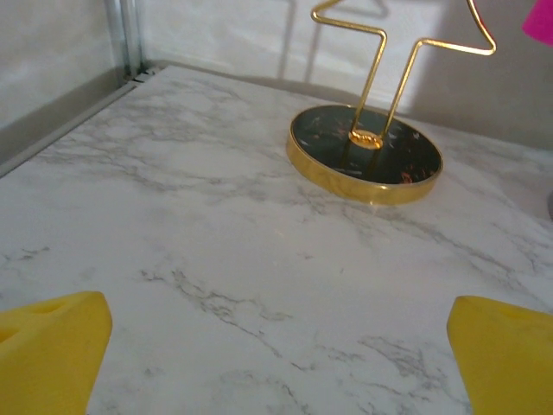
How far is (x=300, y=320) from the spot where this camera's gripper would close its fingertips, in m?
0.114

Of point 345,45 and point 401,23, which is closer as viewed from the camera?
point 401,23

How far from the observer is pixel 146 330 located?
18.5cm

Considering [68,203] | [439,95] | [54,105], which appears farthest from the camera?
[439,95]

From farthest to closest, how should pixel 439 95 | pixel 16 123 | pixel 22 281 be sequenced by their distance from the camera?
pixel 439 95, pixel 16 123, pixel 22 281

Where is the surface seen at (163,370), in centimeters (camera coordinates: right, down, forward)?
(-5.7, 8.3, 17.0)

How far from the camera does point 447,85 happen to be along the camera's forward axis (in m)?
0.428

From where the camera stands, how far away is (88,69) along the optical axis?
429 millimetres

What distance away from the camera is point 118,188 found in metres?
0.268

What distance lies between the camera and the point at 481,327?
0.080 metres

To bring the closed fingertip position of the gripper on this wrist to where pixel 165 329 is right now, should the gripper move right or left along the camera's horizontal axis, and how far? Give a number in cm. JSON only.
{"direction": "left", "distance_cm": 6.2}

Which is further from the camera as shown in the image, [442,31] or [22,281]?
[442,31]

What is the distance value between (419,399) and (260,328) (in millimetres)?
92

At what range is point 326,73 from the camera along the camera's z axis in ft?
1.473

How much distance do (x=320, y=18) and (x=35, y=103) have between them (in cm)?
31.2

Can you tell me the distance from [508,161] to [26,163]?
49.2 cm

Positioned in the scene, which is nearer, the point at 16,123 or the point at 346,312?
the point at 346,312

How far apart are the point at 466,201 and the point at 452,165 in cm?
6.2

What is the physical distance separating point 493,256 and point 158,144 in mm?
306

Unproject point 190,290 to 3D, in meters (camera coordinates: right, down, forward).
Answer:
(-0.052, 0.052, 0.207)

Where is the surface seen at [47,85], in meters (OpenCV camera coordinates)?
(-0.254, -0.134, 0.372)

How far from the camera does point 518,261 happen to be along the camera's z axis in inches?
10.50

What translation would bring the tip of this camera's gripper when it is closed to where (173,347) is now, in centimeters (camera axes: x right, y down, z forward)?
(-5.6, 4.6, 8.5)

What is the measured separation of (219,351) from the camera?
182mm

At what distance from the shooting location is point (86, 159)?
0.289 metres

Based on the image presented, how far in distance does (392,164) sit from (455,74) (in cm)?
20.3

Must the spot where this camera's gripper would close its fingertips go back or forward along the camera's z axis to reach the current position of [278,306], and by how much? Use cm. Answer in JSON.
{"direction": "forward", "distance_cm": 11.2}
